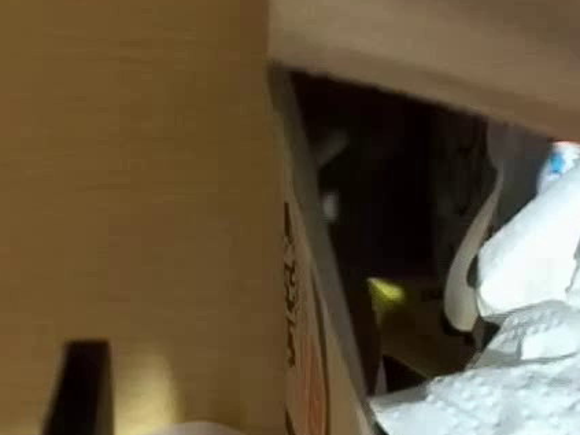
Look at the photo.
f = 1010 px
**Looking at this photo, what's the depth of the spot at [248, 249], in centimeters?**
About 56.2 cm.

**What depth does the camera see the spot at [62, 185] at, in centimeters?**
54.7 cm or so.

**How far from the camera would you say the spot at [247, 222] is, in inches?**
I'd estimate 21.9 in.

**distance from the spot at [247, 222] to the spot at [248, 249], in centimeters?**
Approximately 1.6 cm.

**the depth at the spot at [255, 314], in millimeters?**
The spot at [255, 314] sits about 577 mm away.

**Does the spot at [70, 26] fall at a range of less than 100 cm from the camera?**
yes

